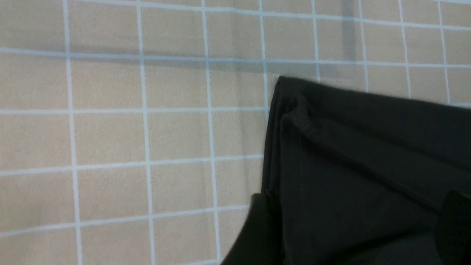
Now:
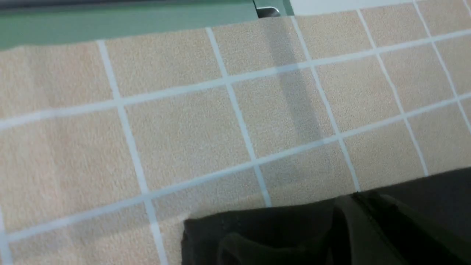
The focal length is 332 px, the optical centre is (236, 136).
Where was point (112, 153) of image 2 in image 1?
[254, 35]
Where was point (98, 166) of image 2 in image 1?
[247, 39]
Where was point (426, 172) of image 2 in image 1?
[408, 98]
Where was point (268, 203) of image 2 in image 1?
[318, 82]
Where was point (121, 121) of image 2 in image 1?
[261, 22]
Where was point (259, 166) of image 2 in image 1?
[319, 64]
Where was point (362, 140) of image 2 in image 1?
[377, 69]
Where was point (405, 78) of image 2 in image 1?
[415, 44]
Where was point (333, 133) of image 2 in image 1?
[362, 60]
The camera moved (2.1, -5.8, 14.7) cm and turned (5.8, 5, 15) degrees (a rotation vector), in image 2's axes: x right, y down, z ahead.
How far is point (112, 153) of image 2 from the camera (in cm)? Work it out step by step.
Match in image 1: (254, 35)
Lens distortion: small
With the camera's turn undone = (254, 35) rotated by (-5.8, -5, -15) degrees = (203, 73)
Shift in x = 203 - 112 = 91 px
Pixels from centre = 203 - 236 = -33 px
Depth = (focal length * move right - pixels from centre * move ahead) / shift = (332 * 2.1 - (-33) * 14.7) / 91 = (697.2 - (-485.1)) / 91 = 1182.3 / 91 = 13.0 cm
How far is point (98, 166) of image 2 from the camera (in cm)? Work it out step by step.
Match in image 1: (247, 39)
Lens distortion: small
With the camera's turn undone = (247, 39) rotated by (-5.8, -5, -15) degrees = (198, 78)
Shift in x = 198 - 98 = 100 px
Pixels from centre = 198 - 236 = -38 px
Depth = (focal length * move right - pixels from centre * move ahead) / shift = (332 * 2.1 - (-38) * 14.7) / 100 = (697.2 - (-558.6)) / 100 = 1255.8 / 100 = 12.6 cm
